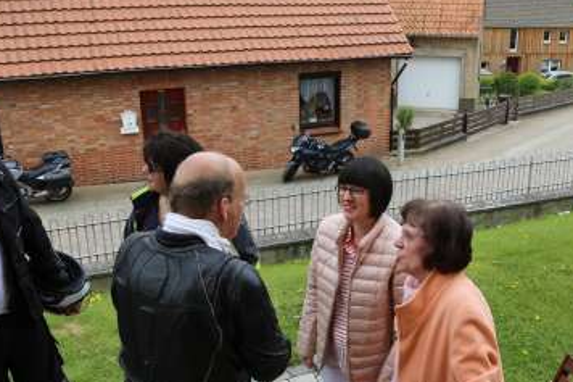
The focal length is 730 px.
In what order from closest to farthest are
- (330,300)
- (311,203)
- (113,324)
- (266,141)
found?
(330,300)
(113,324)
(311,203)
(266,141)

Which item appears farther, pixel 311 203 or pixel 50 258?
pixel 311 203

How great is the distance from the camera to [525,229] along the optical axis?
1126 cm

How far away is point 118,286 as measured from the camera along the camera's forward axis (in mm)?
2859

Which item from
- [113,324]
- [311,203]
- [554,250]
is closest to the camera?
[113,324]

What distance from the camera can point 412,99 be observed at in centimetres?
2889

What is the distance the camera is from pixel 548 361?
596 cm

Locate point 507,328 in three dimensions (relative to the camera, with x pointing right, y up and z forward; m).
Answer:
(2.10, -1.30, 6.67)

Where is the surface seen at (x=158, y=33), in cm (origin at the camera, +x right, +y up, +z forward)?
(-269, 334, 1622)

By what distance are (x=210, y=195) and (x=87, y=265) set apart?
7.79m

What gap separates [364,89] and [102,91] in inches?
248

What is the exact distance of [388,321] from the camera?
3783 millimetres

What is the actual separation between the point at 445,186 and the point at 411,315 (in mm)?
12614

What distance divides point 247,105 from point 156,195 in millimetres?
12993

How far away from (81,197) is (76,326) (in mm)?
8311

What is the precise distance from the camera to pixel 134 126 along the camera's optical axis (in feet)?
53.0

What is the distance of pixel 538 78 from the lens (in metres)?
33.4

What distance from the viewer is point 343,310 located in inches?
154

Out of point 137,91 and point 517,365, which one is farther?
point 137,91

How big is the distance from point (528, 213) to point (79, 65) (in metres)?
9.36

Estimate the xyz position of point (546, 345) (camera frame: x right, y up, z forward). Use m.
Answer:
(2.33, -1.38, 6.26)

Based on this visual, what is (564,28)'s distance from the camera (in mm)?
41386

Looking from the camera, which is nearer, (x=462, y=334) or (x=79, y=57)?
(x=462, y=334)
